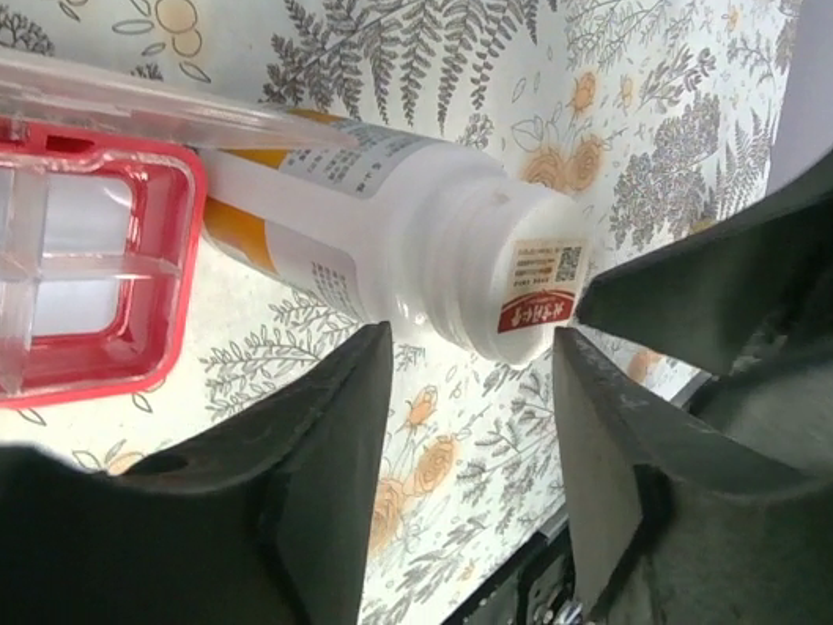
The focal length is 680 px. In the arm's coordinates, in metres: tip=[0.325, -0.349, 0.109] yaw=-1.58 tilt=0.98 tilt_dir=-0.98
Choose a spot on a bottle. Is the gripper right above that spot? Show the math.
Bottle: at (424, 236)
Spot straight below the gripper: (468, 339)
Gap right in the picture ~ -0.006 m
Gap up in the picture ~ 0.024 m
Picture right, in the arm's axes = (cos(yaw), sin(yaw)) = (cos(-1.58), sin(-1.58)) = (-0.009, -1.000)
Picture up, in the arm's axes = (-sin(yaw), cos(yaw)) = (1.000, -0.009)
Move = gap right * picture right + gap up * picture up = -0.006 * (-0.009, -1.000) + 0.024 * (1.000, -0.009) = (0.024, 0.006) m
New position = tip + move = (0.325, -0.349) + (0.024, 0.006) = (0.349, -0.343) m
Length of the move = sqrt(0.024**2 + 0.006**2) = 0.025 m
Lined up (within 0.02 m)? 0.025 >= 0.02, so no
